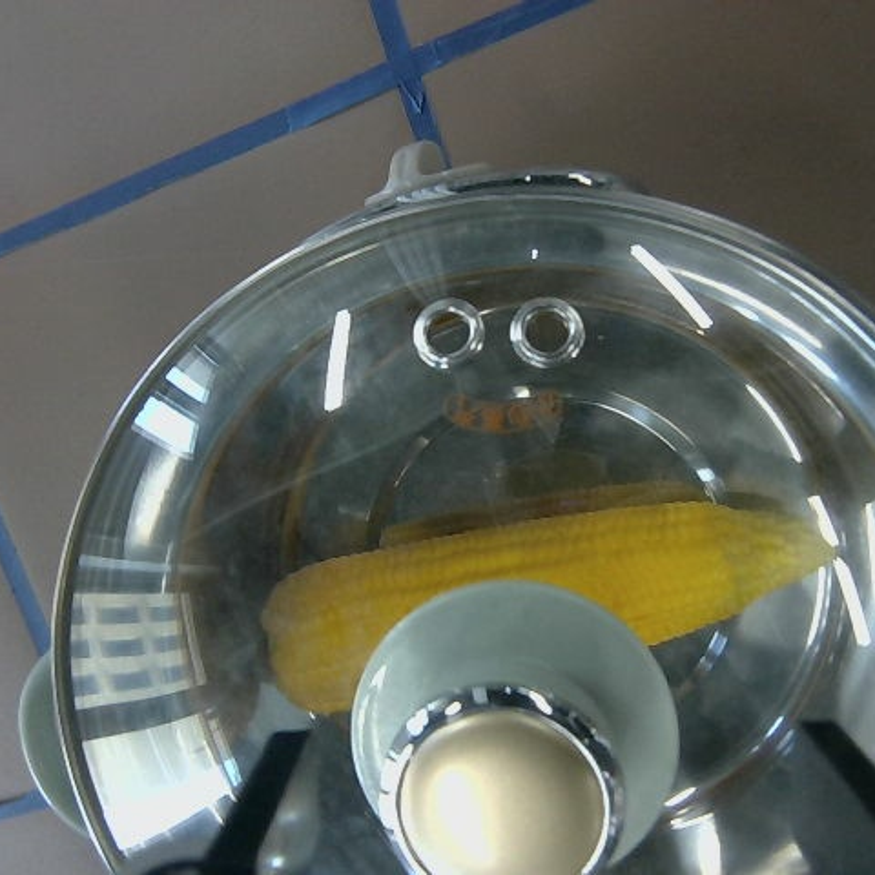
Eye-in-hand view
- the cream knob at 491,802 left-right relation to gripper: left
